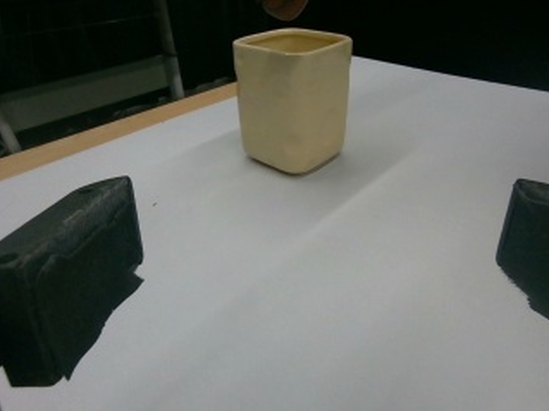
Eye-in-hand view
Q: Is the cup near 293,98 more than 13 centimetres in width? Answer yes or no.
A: no
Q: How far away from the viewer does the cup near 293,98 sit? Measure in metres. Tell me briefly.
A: From the lens, the cup near 293,98 is about 0.299 metres away.
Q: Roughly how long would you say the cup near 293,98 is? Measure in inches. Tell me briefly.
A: The true length of the cup near 293,98, not its pixel size, is 5.5 inches.
